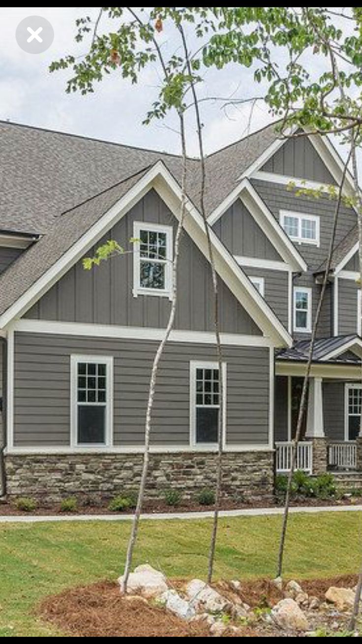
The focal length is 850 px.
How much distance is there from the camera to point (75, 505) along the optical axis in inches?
593

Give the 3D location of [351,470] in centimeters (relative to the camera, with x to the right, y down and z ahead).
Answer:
(447, 387, 2231)

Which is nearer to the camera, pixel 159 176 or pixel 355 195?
pixel 355 195

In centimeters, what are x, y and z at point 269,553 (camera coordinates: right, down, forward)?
(131, 342, 1263)

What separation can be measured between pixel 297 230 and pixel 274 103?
1577 centimetres

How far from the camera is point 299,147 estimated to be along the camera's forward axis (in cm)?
2462

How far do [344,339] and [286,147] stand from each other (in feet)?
19.7

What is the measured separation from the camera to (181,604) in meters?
7.85

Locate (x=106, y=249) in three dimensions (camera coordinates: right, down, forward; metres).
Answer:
(-0.85, -0.84, 9.80)

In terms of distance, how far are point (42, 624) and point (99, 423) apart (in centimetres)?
907

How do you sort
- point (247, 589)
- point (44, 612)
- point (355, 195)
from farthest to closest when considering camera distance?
point (355, 195) → point (247, 589) → point (44, 612)

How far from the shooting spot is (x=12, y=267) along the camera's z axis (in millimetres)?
17703

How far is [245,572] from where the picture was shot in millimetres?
11016

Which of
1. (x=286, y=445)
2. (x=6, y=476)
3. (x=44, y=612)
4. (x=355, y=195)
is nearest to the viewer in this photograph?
(x=44, y=612)

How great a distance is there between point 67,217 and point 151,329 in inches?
133

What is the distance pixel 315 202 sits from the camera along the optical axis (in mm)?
24969

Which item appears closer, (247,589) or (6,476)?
(247,589)

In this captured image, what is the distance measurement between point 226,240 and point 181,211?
1266cm

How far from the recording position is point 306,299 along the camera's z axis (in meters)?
24.8

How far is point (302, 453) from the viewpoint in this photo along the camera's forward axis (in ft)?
68.2

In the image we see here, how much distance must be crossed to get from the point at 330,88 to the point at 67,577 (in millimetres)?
6126

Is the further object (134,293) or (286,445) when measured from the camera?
(286,445)

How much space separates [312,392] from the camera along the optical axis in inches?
853
